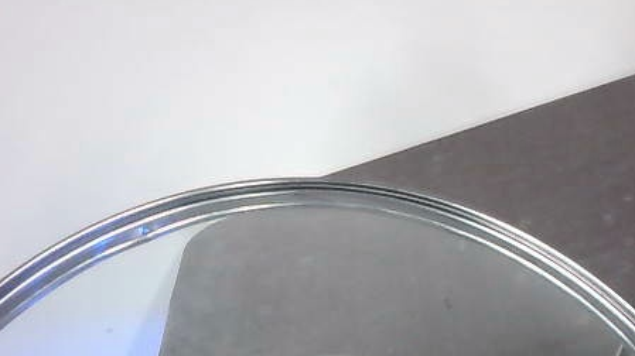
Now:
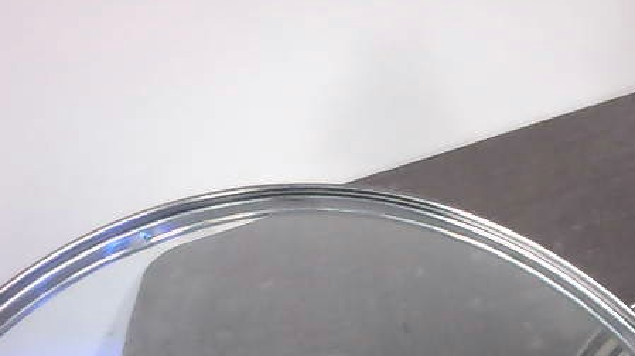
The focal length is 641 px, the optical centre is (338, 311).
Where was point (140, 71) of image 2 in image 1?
[182, 45]
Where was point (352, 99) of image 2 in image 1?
[395, 69]
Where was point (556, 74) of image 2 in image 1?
[608, 38]
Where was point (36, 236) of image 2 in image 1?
[83, 212]
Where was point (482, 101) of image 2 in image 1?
[530, 68]
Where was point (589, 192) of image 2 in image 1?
out of view
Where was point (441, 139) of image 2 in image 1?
[487, 108]
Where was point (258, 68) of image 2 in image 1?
[299, 39]
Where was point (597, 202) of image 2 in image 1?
out of view
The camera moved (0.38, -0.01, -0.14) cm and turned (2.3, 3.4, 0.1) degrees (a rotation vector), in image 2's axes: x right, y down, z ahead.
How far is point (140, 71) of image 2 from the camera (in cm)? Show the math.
In image 1: (182, 45)
Lens distortion: small
Without the rotation = (182, 45) rotated by (-2.3, -3.4, -0.1) degrees = (143, 71)
Disparity in x = 143 − 140 = 3 px, too small to triangulate
Depth by eye ≈ 72.1 cm
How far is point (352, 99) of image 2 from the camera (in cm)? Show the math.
In image 1: (395, 69)
Lens distortion: small
Without the rotation = (395, 69) rotated by (-2.3, -3.4, -0.1) degrees = (356, 99)
Disparity in x = 356 − 352 = 4 px, too small to triangulate
Depth by eye ≈ 76.7 cm
